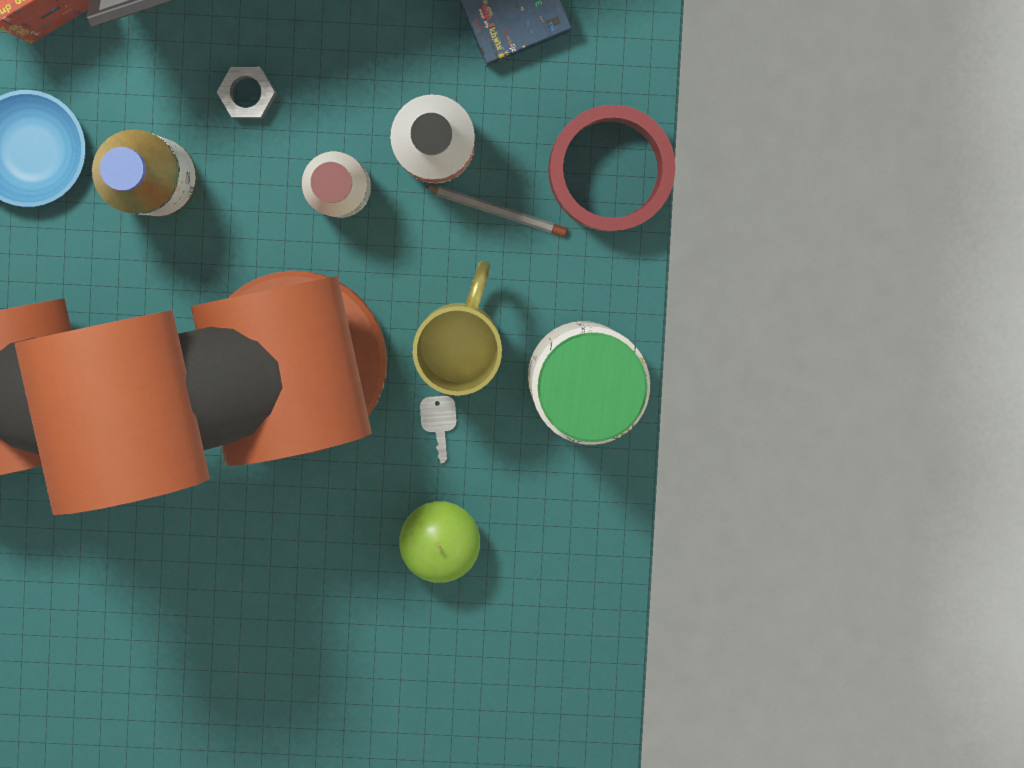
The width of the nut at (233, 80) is 0.04 m.
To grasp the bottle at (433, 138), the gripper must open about 0.06 m.
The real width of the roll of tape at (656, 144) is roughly 0.10 m.
